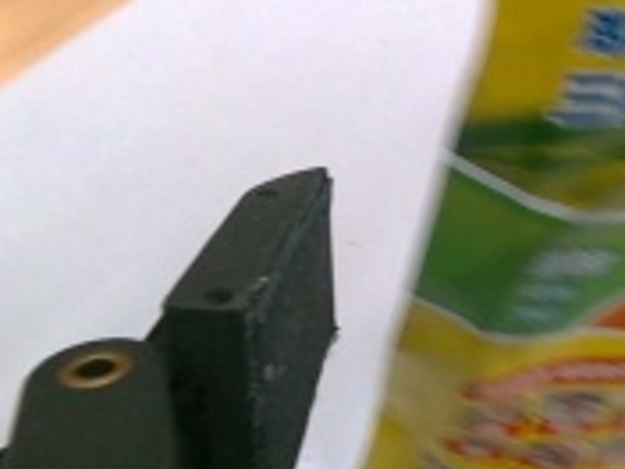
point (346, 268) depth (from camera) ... 260 millimetres
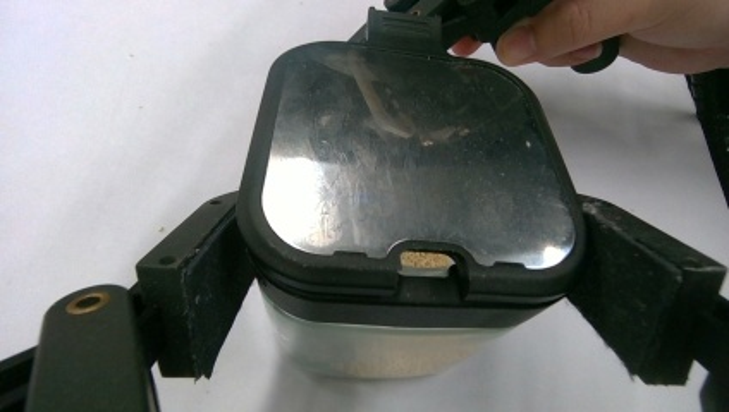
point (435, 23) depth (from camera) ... 108 millimetres
